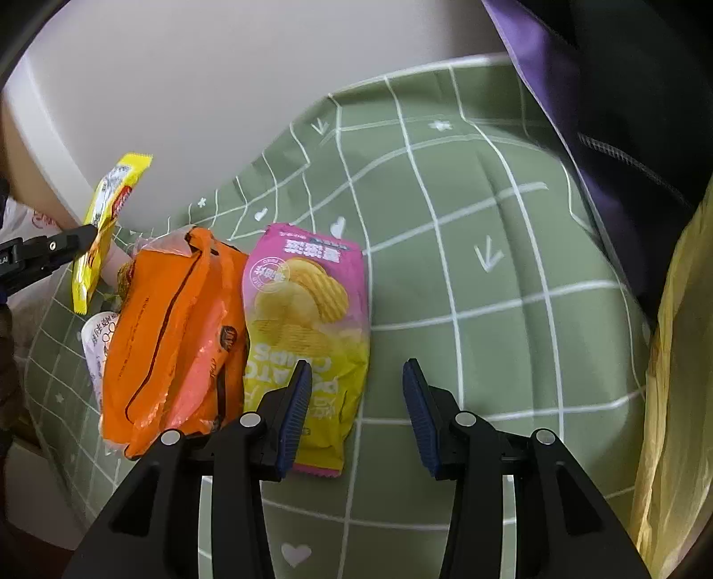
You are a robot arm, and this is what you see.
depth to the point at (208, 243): 0.14 metres
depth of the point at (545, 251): 0.09 metres
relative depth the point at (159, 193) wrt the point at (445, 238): 0.16 metres
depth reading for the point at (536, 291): 0.10 metres
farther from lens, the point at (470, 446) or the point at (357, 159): the point at (357, 159)
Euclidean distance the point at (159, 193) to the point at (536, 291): 0.42 metres
